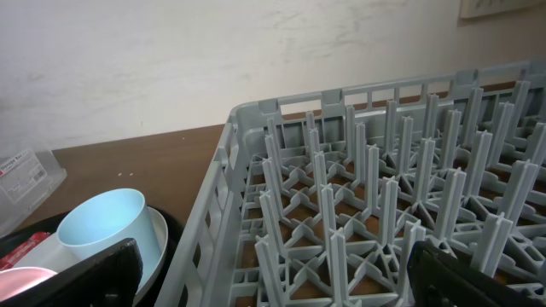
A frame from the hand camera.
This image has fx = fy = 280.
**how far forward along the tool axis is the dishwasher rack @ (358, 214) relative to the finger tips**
The dishwasher rack @ (358, 214) is 17.9 cm ahead.

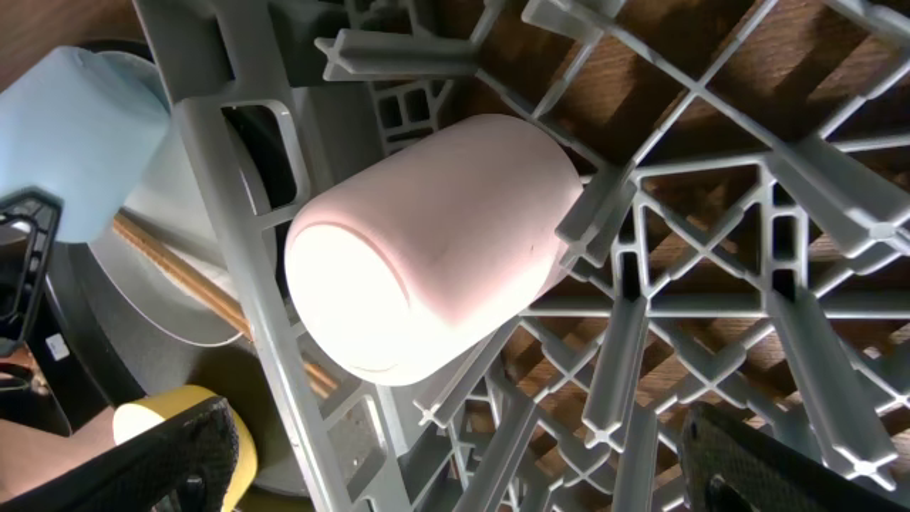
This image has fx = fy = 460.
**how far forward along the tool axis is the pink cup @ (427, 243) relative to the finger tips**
The pink cup @ (427, 243) is 3.3 cm ahead.

